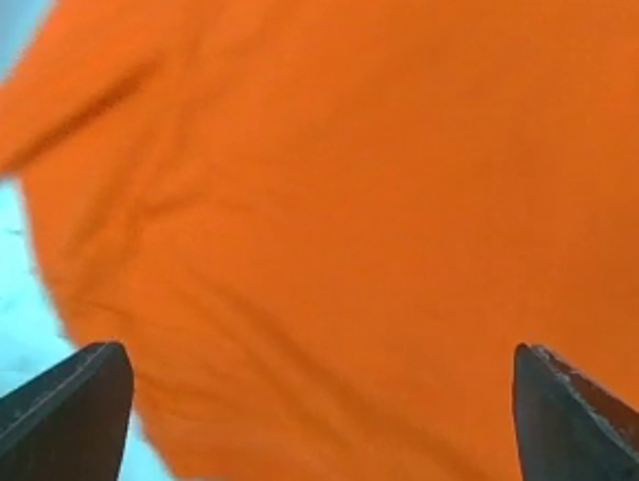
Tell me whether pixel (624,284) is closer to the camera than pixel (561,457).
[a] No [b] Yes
[a]

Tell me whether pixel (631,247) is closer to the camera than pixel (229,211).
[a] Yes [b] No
[a]

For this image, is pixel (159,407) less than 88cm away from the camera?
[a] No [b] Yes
[b]

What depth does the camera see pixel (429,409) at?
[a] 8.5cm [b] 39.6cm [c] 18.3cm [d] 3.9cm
[b]

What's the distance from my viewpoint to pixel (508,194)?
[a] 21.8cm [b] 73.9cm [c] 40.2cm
[c]

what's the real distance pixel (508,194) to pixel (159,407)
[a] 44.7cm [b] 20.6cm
[b]

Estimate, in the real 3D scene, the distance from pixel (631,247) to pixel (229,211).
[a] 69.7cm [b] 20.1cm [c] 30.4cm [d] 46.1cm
[b]

